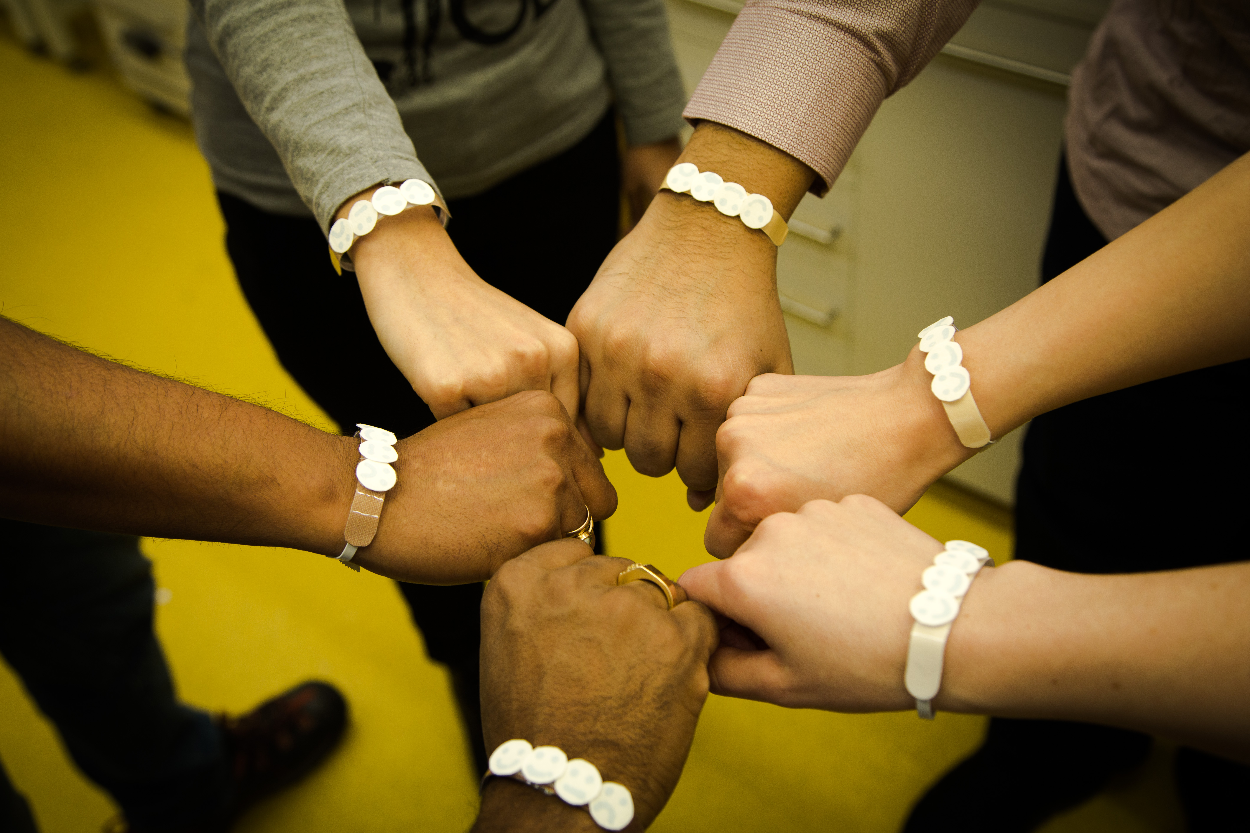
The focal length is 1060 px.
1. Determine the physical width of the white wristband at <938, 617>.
approximately 0.7 in
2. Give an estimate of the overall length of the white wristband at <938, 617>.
approximately 2.6 in
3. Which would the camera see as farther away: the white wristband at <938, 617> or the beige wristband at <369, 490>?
the beige wristband
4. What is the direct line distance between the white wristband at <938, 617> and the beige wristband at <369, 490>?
approximately 9.6 in
